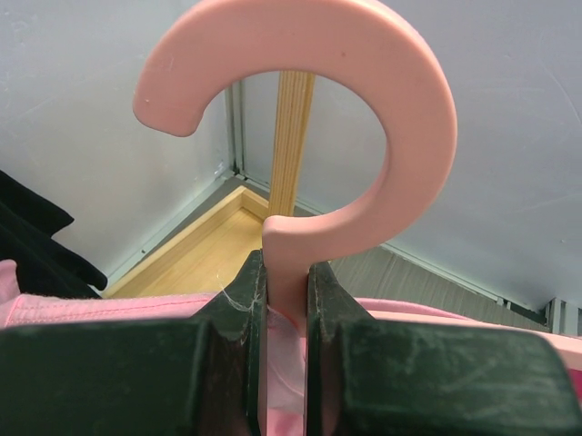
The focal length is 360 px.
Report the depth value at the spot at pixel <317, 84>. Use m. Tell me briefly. From the lens, the spot at pixel <317, 84> is about 0.64 m away.
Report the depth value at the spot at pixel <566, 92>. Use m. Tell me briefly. From the lens, the spot at pixel <566, 92> is about 0.46 m away.
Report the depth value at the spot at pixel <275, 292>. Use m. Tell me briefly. From the lens, the spot at pixel <275, 292> is about 0.13 m away.
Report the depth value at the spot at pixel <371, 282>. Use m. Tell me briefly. From the lens, the spot at pixel <371, 282> is about 0.67 m away.
